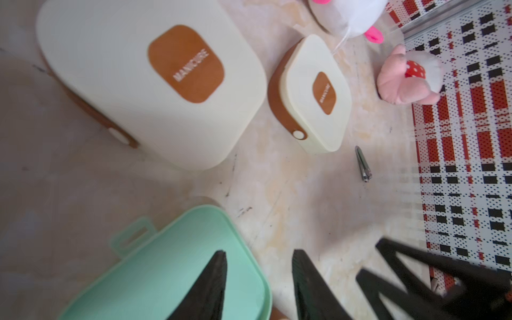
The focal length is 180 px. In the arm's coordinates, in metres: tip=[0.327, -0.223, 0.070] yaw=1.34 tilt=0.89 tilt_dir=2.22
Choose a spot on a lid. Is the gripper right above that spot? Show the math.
Lid: pixel (313, 86)
Spot straight below the gripper: (217, 240)
Error right in the image ≈ 0.090 m
Error up in the image ≈ 0.135 m
Image right, in the arm's axes = (cos(yaw), sin(yaw)) = (cos(1.34), sin(1.34)) = (0.229, 0.973)
Image up, in the arm's axes = (-sin(yaw), cos(yaw)) = (-0.973, 0.229)
Move = error right · image right + error up · image up = 0.090 · (0.229, 0.973) + 0.135 · (-0.973, 0.229) = (-0.111, 0.118) m
New position = tip + move = (0.327, -0.223) + (-0.111, 0.118) = (0.216, -0.105) m
Distance to move = √((-0.111)² + 0.118²) = 0.162 m
Lined up (within 0.02 m)? 0.162 ≥ 0.02, so no
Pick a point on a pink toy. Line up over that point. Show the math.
Pink toy: pixel (409, 79)
Spot straight below the gripper: (217, 240)
Error right in the image ≈ 0.332 m
Error up in the image ≈ 0.217 m
Image right, in the arm's axes = (cos(yaw), sin(yaw)) = (cos(1.34), sin(1.34)) = (0.229, 0.973)
Image up, in the arm's axes = (-sin(yaw), cos(yaw)) = (-0.973, 0.229)
Move = error right · image right + error up · image up = 0.332 · (0.229, 0.973) + 0.217 · (-0.973, 0.229) = (-0.135, 0.373) m
New position = tip + move = (0.327, -0.223) + (-0.135, 0.373) = (0.192, 0.150) m
Distance to move = √((-0.135)² + 0.373²) = 0.397 m
Lined up before moving (within 0.02 m)? 0.397 ≥ 0.02, so no
